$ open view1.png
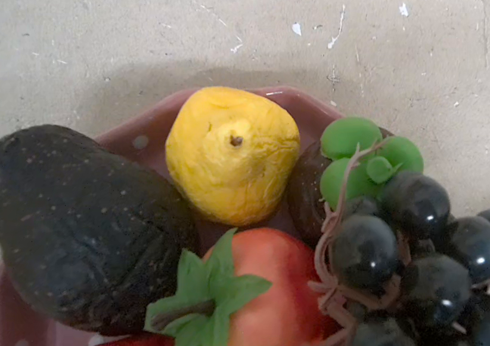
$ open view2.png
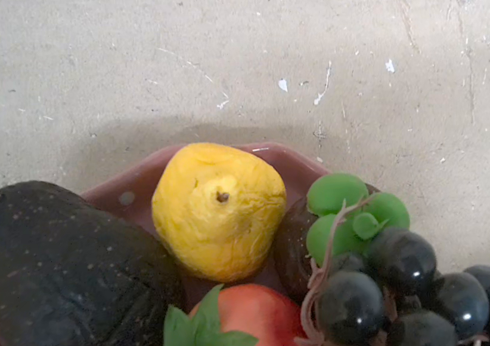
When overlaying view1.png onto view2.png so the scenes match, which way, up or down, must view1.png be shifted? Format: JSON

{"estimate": "down"}

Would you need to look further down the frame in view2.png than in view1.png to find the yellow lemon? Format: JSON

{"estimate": "yes"}

